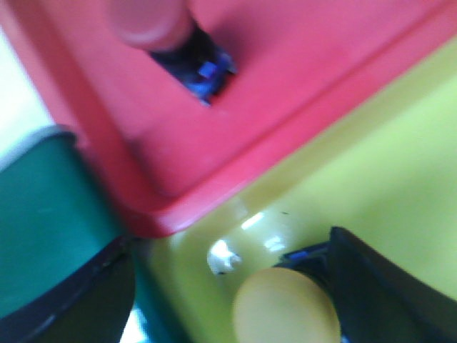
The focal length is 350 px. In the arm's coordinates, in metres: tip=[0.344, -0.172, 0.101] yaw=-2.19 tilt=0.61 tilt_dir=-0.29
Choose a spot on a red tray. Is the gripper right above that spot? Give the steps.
Red tray: pixel (170, 156)
Where the gripper would land: (269, 250)
Error right in the image ≈ -0.060 m
Error up in the image ≈ 0.058 m
Image right, in the arm's axes = (cos(yaw), sin(yaw)) = (cos(-2.19), sin(-2.19)) = (-0.580, -0.814)
Image up, in the arm's axes = (-sin(yaw), cos(yaw)) = (0.814, -0.580)
Move = error right * image right + error up * image up = -0.060 * (-0.580, -0.814) + 0.058 * (0.814, -0.580) = (0.082, 0.015) m
Target = tip + move = (0.344, -0.172) + (0.082, 0.015) = (0.426, -0.157) m
Length of the move = sqrt(0.082^2 + 0.015^2) = 0.083 m
Lined up (within 0.02 m)? 0.083 >= 0.02, so no
